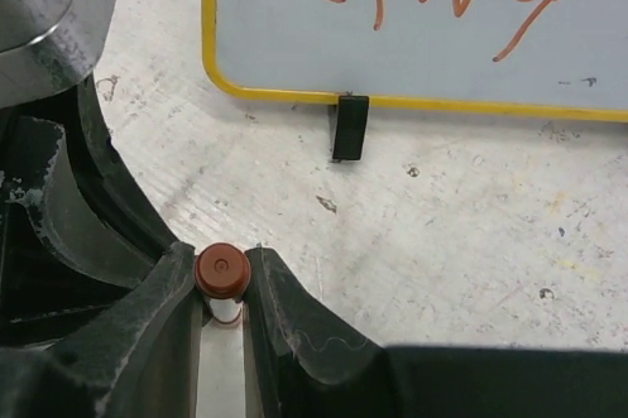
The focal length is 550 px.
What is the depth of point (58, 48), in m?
0.072
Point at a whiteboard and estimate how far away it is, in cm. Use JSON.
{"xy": [624, 38], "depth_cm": 22.1}
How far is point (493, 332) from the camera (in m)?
0.233
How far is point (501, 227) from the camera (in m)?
0.249
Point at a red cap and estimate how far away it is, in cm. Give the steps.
Pixel: (223, 265)
Edge pixels: (195, 270), (250, 270)
Apparent size = 250 − 195 = 55 px
Real size ≈ 1.1 cm
Depth = focal length × real size ÷ apparent size = 550 × 1.1 ÷ 55 = 11.0 cm
